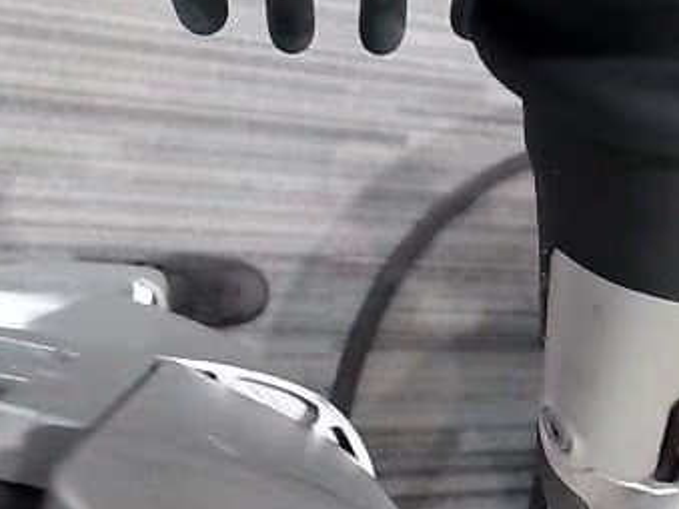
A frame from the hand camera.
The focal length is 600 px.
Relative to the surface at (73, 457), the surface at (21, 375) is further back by 1.5 in.
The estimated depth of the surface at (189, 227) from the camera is 22.9 in.
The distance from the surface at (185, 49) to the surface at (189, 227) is 7.0 in.
